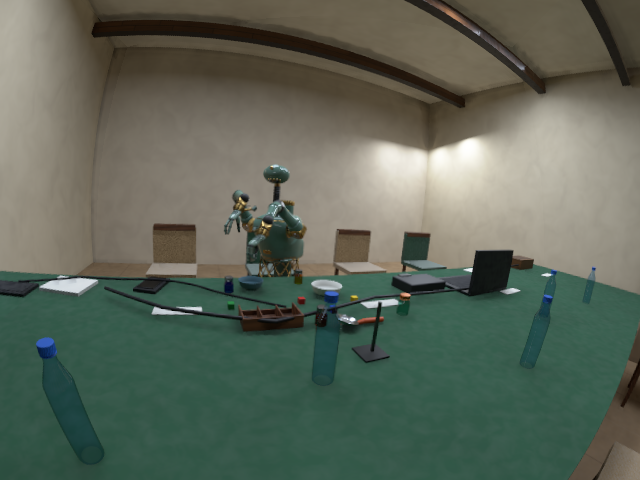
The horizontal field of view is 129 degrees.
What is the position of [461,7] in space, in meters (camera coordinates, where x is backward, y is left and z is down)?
(-2.173, -1.597, -2.623)

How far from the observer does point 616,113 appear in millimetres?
2038

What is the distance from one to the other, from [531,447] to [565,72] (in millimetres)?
4908

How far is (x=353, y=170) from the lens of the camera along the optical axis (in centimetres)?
514.5

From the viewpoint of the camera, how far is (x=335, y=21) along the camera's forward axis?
2966 mm

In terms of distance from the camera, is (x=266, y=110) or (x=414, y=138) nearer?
(x=266, y=110)

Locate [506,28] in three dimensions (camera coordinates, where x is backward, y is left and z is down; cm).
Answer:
(-226.0, -227.5, -257.9)

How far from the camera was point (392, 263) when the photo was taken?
571.7 centimetres

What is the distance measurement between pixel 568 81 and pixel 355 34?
10.949ft

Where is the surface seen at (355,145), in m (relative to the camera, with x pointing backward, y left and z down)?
(-5.074, -0.660, -1.757)

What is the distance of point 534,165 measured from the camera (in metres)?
3.474

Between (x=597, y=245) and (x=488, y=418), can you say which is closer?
(x=488, y=418)

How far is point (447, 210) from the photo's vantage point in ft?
17.414

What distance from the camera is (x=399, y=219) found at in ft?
18.852

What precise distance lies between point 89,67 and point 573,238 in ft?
23.459

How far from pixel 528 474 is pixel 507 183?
4.782 meters

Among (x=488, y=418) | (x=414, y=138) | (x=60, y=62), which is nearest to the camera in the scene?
(x=488, y=418)

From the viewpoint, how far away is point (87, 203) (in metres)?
3.321

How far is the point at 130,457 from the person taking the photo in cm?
32.8

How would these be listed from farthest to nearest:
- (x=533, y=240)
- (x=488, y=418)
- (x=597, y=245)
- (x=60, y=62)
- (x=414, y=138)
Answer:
(x=414, y=138)
(x=533, y=240)
(x=597, y=245)
(x=60, y=62)
(x=488, y=418)

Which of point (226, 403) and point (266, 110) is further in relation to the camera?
point (266, 110)

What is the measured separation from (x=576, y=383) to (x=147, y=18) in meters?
5.090

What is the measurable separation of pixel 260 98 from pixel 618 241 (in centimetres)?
576.9
